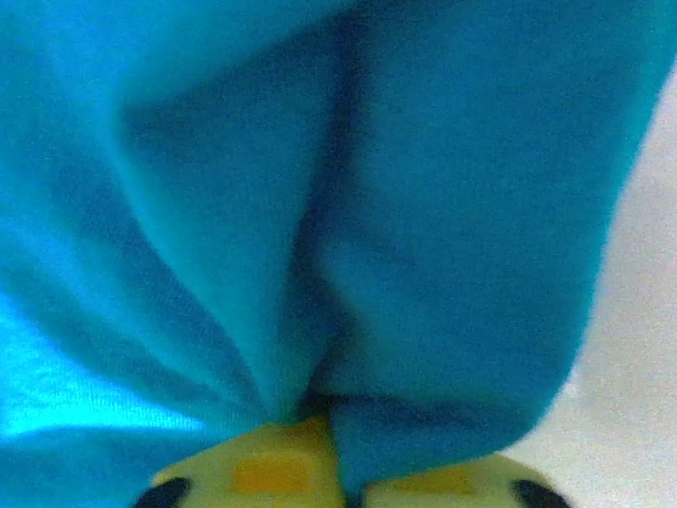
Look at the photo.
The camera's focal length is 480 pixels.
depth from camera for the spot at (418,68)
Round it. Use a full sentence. The spot at (418,68) appears at a camera distance of 7 cm.
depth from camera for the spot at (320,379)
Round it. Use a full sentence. The spot at (320,379) appears at a camera distance of 9 cm.
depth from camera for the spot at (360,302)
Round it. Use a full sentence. The spot at (360,302) appears at a camera distance of 8 cm.
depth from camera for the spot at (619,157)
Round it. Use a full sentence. The spot at (619,157) appears at a camera distance of 7 cm.
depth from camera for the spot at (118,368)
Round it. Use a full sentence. The spot at (118,368) appears at a camera distance of 11 cm.
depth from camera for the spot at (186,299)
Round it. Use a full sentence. The spot at (186,299) appears at a camera distance of 10 cm.
